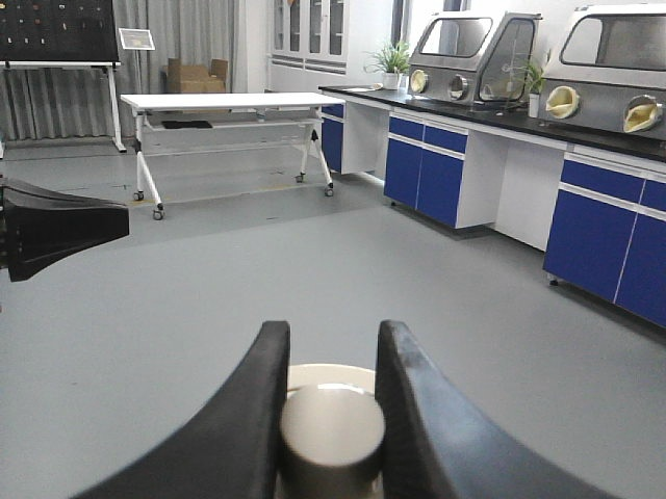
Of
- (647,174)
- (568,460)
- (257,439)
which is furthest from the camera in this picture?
(647,174)

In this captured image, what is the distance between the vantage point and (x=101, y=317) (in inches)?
85.96

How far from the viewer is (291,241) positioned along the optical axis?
3019 millimetres

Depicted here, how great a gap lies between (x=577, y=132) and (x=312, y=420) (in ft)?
8.664

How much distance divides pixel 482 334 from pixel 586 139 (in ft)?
3.205

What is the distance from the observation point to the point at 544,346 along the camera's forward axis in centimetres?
210.8

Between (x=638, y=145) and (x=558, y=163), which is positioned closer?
(x=638, y=145)

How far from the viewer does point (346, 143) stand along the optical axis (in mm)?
4104

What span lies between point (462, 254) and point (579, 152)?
886mm

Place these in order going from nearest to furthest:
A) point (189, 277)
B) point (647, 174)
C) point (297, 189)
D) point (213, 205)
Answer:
point (647, 174) < point (189, 277) < point (213, 205) < point (297, 189)

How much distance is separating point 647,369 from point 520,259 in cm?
102.3

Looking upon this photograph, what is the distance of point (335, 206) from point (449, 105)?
1.036 meters

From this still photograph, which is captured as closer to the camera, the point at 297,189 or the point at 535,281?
the point at 535,281

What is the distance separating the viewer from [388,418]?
0.096 meters

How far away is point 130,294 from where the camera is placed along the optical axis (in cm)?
238.5

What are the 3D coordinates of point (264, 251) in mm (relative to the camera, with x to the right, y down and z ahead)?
(-369, 99, 2879)

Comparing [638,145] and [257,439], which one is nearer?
[257,439]

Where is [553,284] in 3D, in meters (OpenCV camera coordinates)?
(1.147, 0.262, 2.654)

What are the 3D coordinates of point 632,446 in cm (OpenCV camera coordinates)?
(93.3, 66.0, 159.3)

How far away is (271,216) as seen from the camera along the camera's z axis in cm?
342.7

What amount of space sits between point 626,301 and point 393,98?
2014 millimetres

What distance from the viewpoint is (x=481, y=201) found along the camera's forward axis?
3.101m

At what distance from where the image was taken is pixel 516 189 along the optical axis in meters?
3.038
